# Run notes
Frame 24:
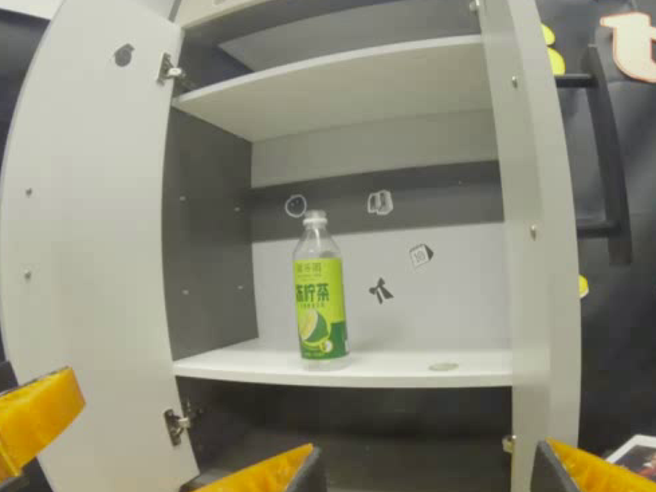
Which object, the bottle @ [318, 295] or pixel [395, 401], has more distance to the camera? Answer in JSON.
{"answer": "pixel [395, 401]"}
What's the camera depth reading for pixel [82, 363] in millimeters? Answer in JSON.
{"answer_mm": 448}
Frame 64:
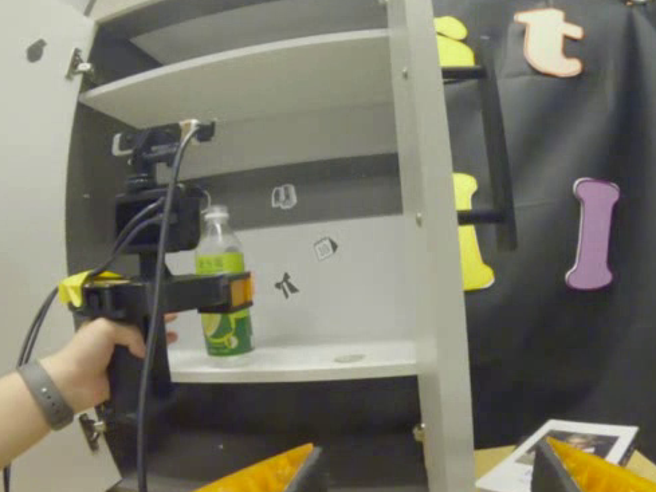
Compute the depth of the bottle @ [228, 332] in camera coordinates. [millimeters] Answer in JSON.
{"answer_mm": 557}
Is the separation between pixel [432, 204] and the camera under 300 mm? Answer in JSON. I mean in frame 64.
{"answer": true}
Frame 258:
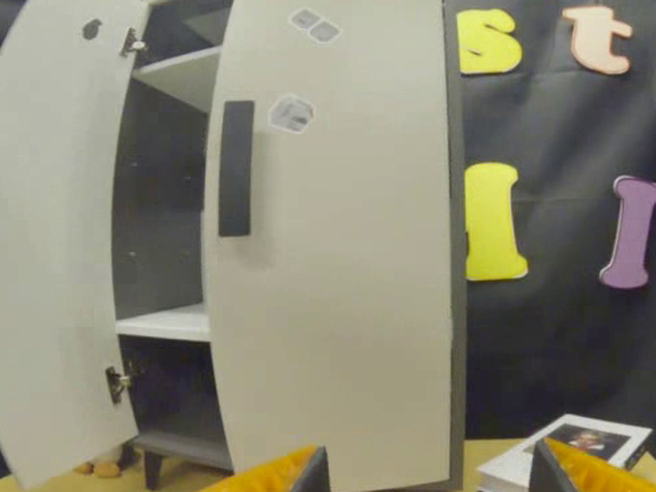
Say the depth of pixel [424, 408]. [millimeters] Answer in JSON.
{"answer_mm": 431}
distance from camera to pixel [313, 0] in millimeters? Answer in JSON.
{"answer_mm": 481}
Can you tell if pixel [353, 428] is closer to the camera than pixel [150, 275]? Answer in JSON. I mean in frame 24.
{"answer": false}
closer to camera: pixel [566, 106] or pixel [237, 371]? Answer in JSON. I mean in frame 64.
{"answer": "pixel [237, 371]"}
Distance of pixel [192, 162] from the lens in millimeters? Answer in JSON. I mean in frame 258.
{"answer_mm": 828}
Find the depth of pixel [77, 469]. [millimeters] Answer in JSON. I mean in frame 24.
{"answer_mm": 395}
